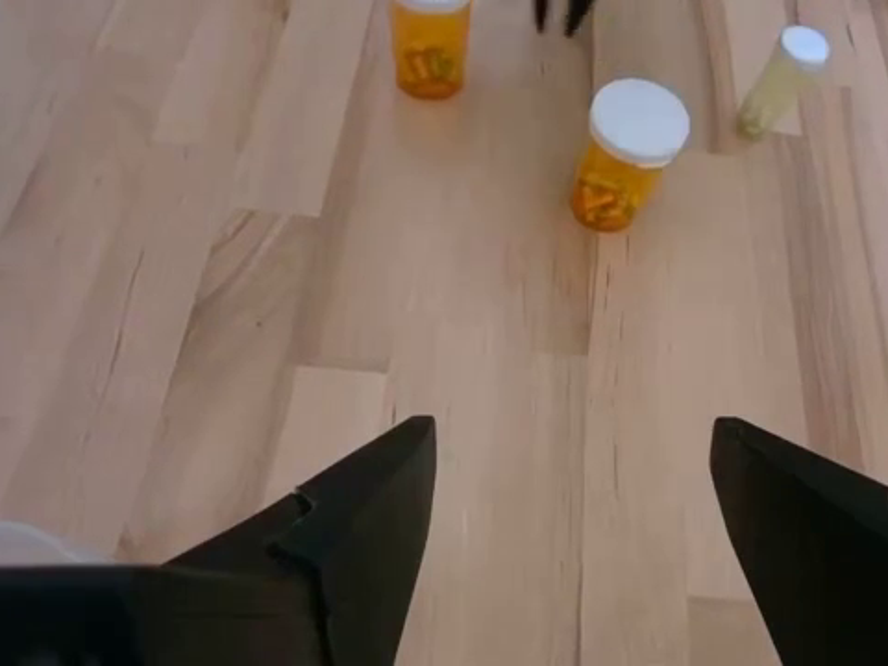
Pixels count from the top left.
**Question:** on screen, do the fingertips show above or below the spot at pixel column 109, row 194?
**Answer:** below

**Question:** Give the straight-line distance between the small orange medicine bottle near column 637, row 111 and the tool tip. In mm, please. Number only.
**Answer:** 208

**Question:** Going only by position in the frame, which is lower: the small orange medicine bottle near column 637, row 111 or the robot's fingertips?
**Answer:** the robot's fingertips

